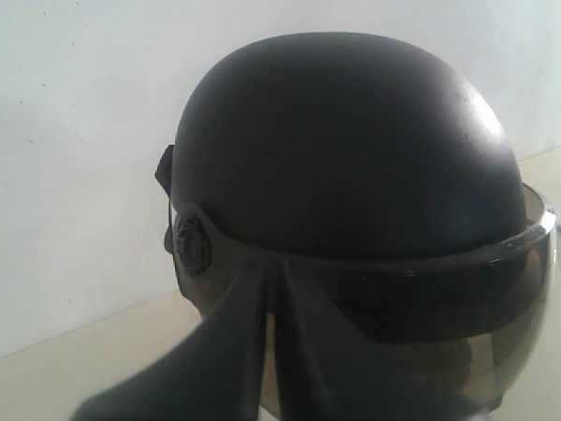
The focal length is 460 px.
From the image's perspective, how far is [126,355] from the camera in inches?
23.46

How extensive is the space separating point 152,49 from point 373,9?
1.292 ft

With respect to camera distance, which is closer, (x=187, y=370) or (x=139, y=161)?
(x=187, y=370)

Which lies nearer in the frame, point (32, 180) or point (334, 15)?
point (32, 180)

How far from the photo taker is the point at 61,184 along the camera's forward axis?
60.0cm

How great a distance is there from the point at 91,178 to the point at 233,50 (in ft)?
0.89

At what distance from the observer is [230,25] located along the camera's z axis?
0.66 meters

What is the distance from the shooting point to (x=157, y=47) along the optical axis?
61.1 cm

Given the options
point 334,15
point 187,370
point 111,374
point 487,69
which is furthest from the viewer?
point 487,69

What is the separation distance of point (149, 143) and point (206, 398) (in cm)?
62.7

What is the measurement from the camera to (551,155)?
4.079ft

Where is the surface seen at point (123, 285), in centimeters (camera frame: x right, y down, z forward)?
(-23.3, 11.2, 69.2)

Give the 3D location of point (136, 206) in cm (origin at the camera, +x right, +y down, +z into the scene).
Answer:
(-20.7, -0.6, 66.4)

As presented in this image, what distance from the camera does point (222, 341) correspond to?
7.7 cm

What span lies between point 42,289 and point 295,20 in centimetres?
53.5

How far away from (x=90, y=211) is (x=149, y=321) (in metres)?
0.17

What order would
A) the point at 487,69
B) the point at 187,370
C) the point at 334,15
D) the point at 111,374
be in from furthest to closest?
1. the point at 487,69
2. the point at 334,15
3. the point at 111,374
4. the point at 187,370

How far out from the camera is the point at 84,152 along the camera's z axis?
0.60 meters

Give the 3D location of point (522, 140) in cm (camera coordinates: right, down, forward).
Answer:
(61.7, -17.9, 118.6)

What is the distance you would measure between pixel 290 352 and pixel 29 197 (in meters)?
0.59

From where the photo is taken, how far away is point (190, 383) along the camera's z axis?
62 mm

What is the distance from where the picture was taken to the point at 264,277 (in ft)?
0.34

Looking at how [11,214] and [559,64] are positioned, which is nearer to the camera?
[11,214]
